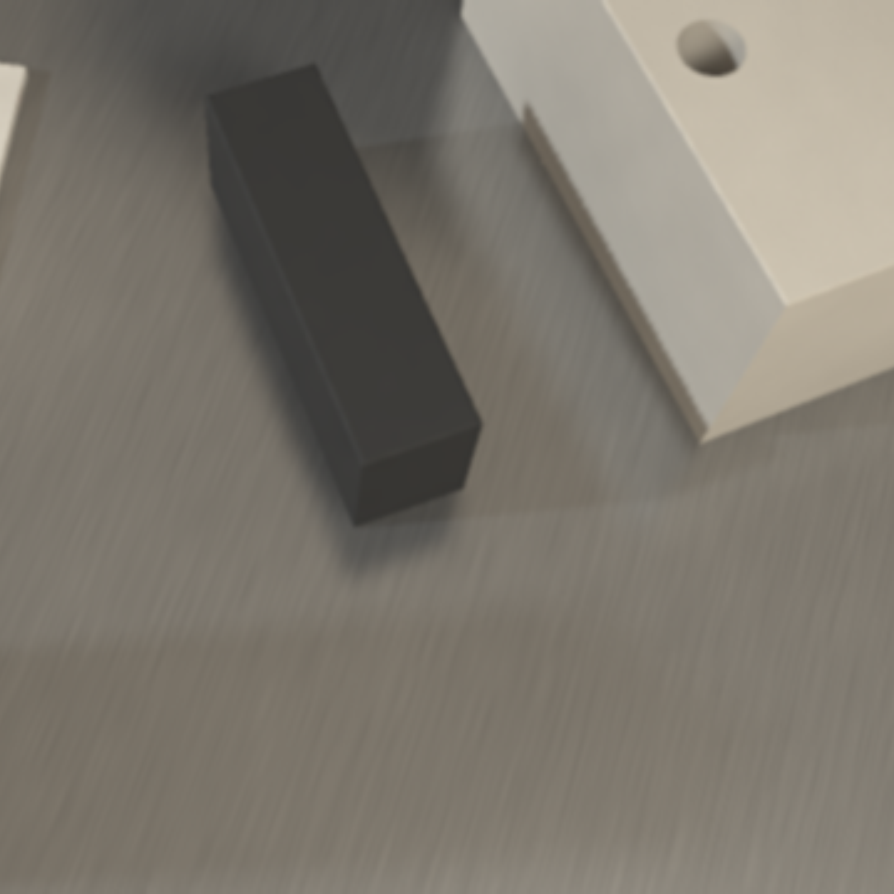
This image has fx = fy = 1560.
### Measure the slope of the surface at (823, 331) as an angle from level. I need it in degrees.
90

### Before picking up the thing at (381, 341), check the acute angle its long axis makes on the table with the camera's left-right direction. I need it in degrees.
67

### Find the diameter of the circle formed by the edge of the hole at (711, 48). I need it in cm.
1.6

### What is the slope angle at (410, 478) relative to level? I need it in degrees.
90

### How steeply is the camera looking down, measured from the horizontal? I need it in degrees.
66

